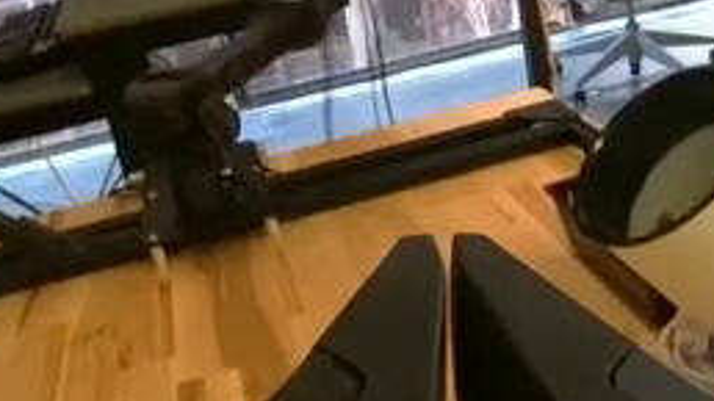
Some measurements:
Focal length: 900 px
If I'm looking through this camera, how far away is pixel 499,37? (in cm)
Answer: I'd estimate 400.8cm.
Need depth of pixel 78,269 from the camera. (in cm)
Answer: About 83.2cm.
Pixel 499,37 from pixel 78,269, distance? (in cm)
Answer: It comes to 339.9cm.
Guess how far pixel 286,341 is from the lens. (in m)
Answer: 0.668m from the camera.
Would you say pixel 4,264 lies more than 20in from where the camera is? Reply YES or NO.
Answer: YES.
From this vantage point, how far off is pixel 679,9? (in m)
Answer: The depth is 3.972m.
